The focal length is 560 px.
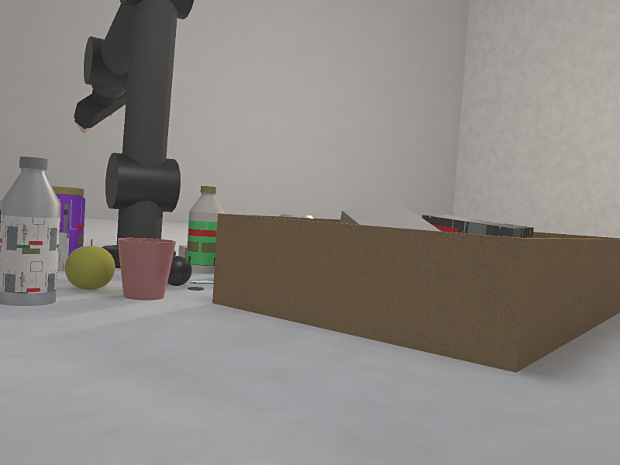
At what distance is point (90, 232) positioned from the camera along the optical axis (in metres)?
1.989

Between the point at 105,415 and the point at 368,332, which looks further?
the point at 368,332

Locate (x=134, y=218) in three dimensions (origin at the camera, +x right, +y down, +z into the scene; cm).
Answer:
(-33.5, -2.6, 106.3)

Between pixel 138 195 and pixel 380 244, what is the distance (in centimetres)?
62.0

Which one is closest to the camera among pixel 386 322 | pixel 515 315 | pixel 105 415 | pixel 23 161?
pixel 105 415

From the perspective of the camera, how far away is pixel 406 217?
2.828ft

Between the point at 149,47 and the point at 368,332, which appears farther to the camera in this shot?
the point at 149,47

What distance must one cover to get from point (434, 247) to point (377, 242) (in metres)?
0.065

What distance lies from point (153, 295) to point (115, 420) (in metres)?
0.416

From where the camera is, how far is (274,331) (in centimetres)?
59.9

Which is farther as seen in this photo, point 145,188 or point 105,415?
point 145,188

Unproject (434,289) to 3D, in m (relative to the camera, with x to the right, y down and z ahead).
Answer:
(0.122, 0.056, 0.546)

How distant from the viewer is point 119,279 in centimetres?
90.3

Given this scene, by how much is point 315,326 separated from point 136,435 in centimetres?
34.1

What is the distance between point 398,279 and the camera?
22.45 inches

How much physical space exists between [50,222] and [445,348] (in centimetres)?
46.7

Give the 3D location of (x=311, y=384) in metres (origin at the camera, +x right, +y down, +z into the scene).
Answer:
(0.001, 0.116, 0.425)

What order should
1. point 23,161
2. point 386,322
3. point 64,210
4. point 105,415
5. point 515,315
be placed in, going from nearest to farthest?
point 105,415, point 515,315, point 386,322, point 23,161, point 64,210

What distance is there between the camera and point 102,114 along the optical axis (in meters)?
1.414

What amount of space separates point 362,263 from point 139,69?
0.670 metres

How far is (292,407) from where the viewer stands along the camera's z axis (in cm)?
37.2

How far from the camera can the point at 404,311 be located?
566mm

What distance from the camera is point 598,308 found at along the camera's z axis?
766mm
